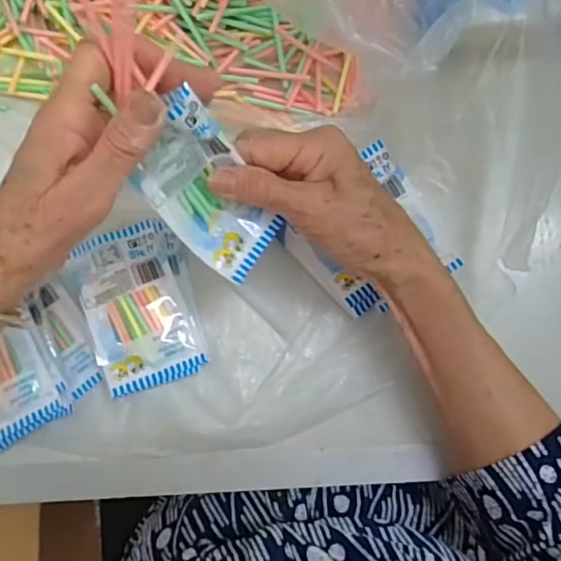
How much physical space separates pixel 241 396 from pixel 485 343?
0.16 meters

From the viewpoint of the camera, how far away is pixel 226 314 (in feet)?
1.29

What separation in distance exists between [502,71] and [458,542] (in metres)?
0.32

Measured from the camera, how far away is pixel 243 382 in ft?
1.27

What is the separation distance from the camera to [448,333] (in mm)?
316

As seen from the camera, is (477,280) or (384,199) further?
(477,280)

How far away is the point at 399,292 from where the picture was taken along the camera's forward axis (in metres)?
0.32

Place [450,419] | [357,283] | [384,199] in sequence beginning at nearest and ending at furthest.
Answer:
1. [384,199]
2. [450,419]
3. [357,283]

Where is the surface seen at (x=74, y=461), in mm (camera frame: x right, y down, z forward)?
(-141, 124, 385)

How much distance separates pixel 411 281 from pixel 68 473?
264 mm

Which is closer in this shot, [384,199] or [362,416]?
[384,199]

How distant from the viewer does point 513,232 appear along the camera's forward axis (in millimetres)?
354

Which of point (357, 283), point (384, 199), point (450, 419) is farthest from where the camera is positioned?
point (357, 283)

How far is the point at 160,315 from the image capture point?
1.239 feet

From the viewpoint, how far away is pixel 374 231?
29.6 cm

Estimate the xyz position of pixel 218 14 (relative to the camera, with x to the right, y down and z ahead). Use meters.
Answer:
(-0.044, -0.187, 0.396)

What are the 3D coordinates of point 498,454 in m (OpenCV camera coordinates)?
(0.121, 0.097, 0.313)

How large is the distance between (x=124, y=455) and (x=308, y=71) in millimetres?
296

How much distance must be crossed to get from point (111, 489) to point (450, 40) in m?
0.37

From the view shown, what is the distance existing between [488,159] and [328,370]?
177 mm

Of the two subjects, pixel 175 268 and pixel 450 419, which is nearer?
pixel 450 419

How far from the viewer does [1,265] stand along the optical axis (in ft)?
0.85

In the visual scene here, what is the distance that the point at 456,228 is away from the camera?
39.4 cm
